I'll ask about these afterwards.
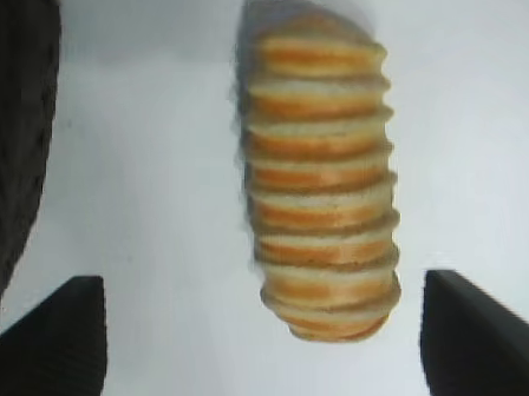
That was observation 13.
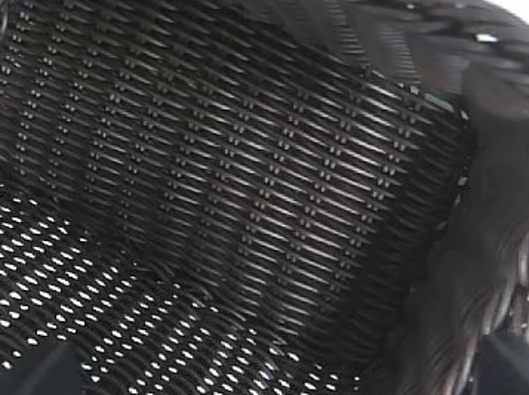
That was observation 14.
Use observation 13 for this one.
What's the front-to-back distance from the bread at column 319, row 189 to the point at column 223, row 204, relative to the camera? approx. 4.8 centimetres
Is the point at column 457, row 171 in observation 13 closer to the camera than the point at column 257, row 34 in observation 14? yes
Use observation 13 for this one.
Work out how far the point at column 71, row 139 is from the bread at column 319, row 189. approx. 11.4 centimetres
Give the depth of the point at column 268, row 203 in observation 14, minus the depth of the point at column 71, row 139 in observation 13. 7.3 centimetres
